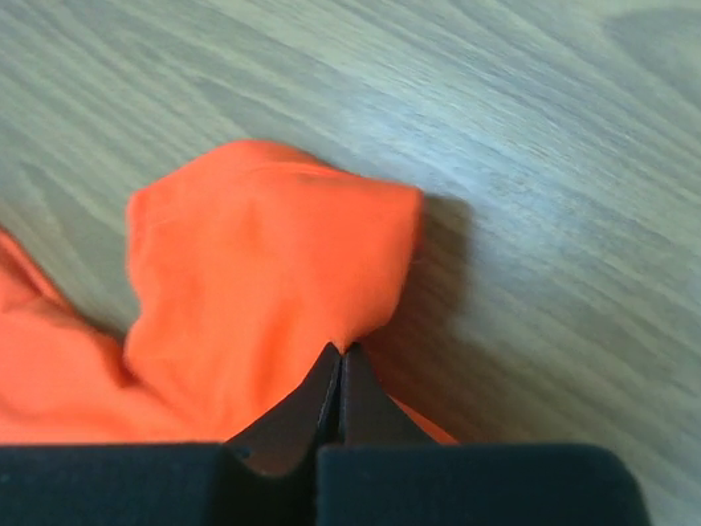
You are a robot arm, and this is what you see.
1. In this picture, how far from the camera is the spot at pixel column 40, row 196?
A) 0.158 m
B) 0.287 m
C) 0.048 m
D) 0.088 m
B
2. In this picture, how far from the camera is the spot at pixel column 379, row 143?
A) 0.181 m
B) 0.499 m
C) 0.109 m
D) 0.300 m
A
3. In this picture, how far from the camera is the spot at pixel column 599, row 202?
A) 0.094 m
B) 0.227 m
C) 0.146 m
D) 0.354 m
C
4. In this picture, how far from the camera is the spot at pixel column 593, row 276?
A) 0.073 m
B) 0.147 m
C) 0.296 m
D) 0.593 m
B
5. In this picture, how far from the camera is the spot at pixel column 259, row 44?
A) 0.100 m
B) 0.206 m
C) 0.423 m
D) 0.869 m
B
6. In this picture, how far from the camera is the spot at pixel column 259, row 16?
A) 0.317 m
B) 0.134 m
C) 0.206 m
C
7. How far away from the viewer does the spot at pixel column 463, row 184 sit?
A) 0.770 m
B) 0.166 m
C) 0.077 m
D) 0.358 m
B
